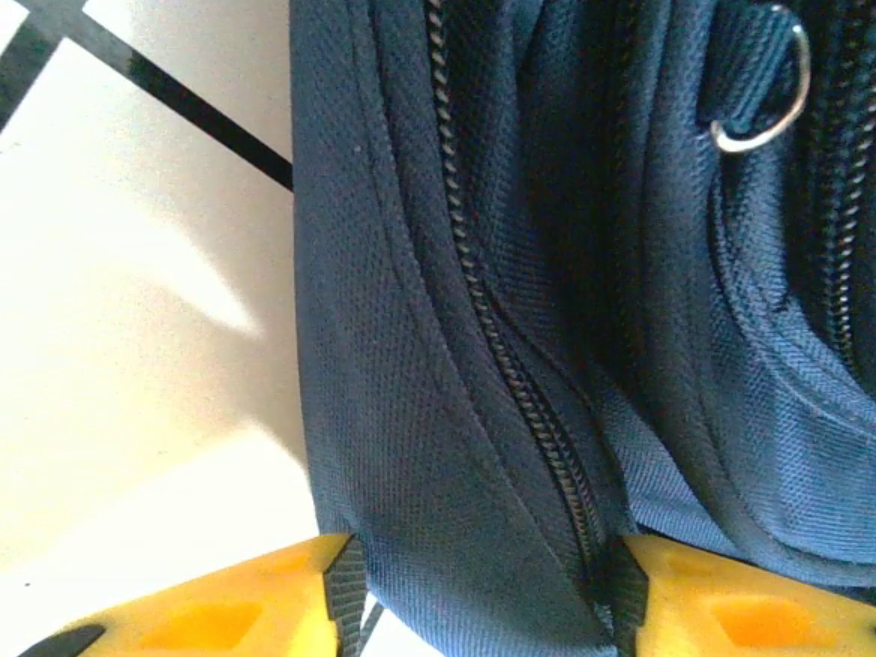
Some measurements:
**Question:** What does the arm have to do, in the gripper's frame, to bring its fingertips to the bag at column 615, row 297 (centimetres)?
**Answer:** 2.1 cm right, then 3.6 cm up, then 2.2 cm forward

